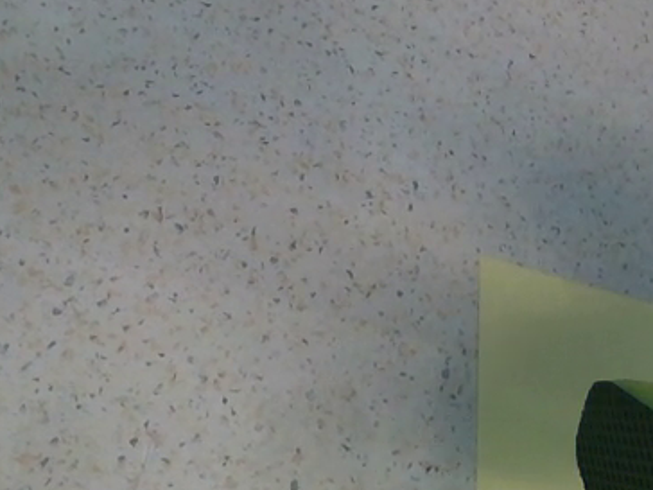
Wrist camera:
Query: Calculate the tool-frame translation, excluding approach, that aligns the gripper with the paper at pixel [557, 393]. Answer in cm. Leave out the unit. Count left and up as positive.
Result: (-14.5, -17.0)
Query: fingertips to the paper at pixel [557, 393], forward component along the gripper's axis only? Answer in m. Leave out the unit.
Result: 0.171
